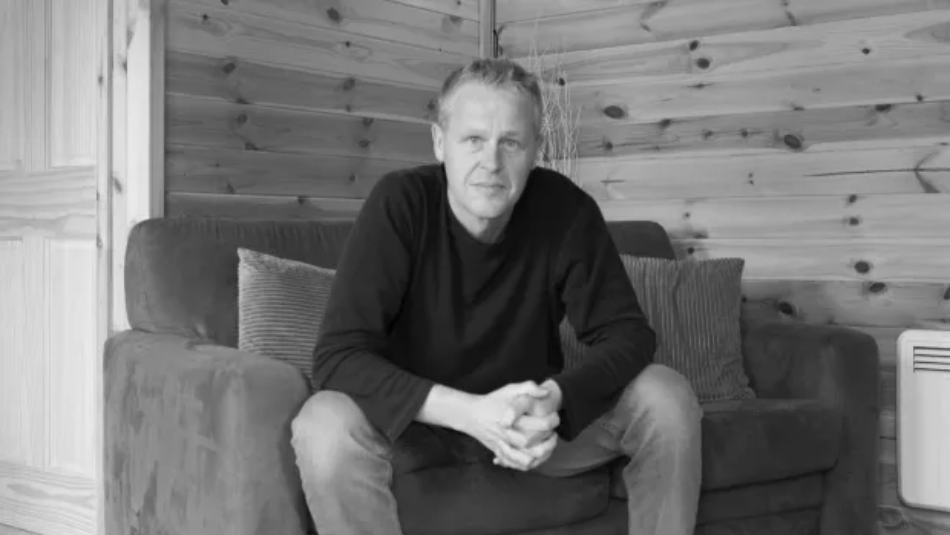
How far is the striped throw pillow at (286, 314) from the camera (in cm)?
259.0
